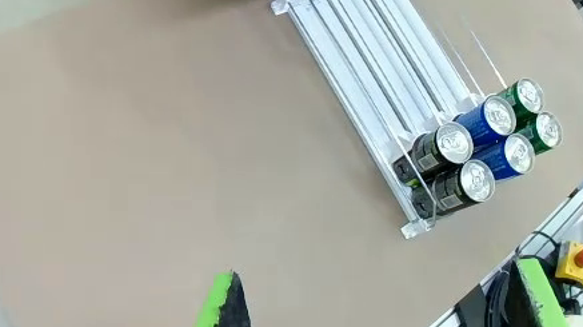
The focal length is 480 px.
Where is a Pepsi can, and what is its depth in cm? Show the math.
Pixel: (491, 122)
Edges: (479, 106), (499, 139)
Span in the image = sqrt((499 - 479)^2 + (139 - 106)^2) = 39 px
Actual span ≈ 4.8 cm
Depth = focal length * actual span / span in the image = 480 * 4.8 / 39 = 59.1 cm
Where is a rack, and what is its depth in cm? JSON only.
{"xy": [402, 82], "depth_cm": 71.1}
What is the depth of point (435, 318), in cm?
61.7
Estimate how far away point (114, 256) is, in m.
0.48
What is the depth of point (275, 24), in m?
0.66
